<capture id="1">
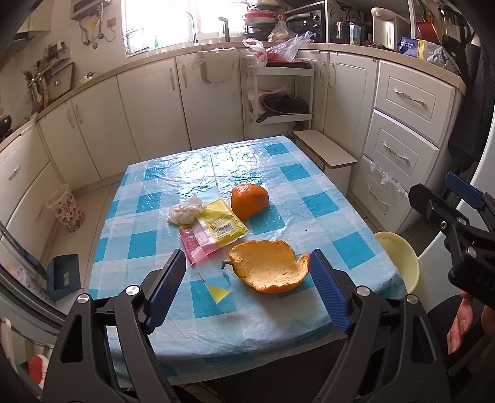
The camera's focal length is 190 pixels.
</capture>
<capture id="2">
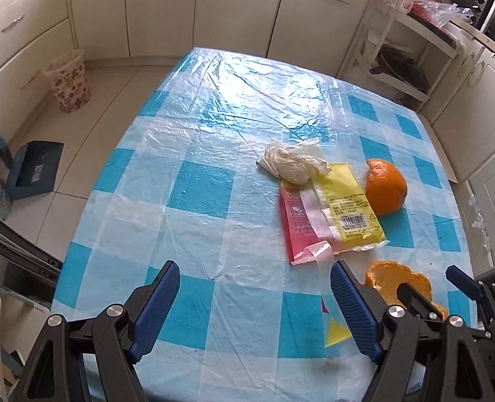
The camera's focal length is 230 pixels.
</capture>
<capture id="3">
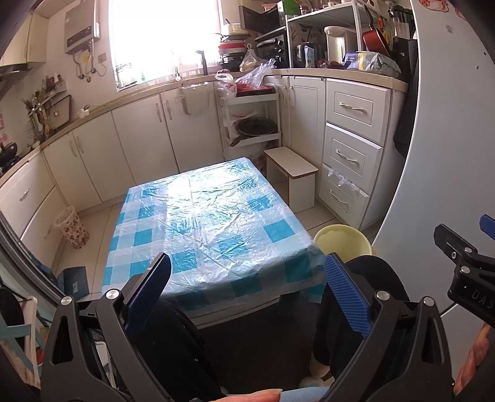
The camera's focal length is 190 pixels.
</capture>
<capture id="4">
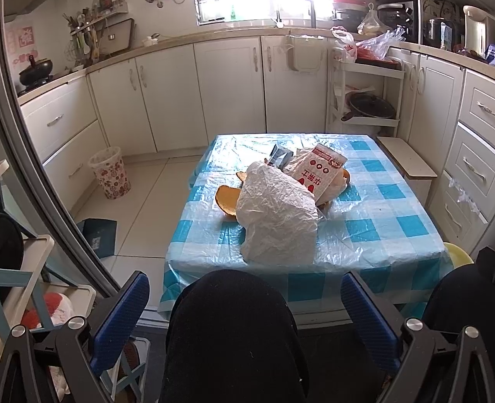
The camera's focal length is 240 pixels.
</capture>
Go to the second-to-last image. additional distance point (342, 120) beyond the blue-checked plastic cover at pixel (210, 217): 0.20 metres
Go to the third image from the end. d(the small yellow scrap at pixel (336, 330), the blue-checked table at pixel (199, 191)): 0.17 metres
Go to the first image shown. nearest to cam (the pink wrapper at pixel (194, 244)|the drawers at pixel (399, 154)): the pink wrapper
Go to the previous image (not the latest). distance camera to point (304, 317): 0.62 metres
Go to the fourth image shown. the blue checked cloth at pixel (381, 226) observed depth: 0.39 metres
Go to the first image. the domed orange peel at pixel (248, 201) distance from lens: 0.33 metres
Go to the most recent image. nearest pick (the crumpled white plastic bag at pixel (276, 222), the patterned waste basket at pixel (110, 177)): the crumpled white plastic bag
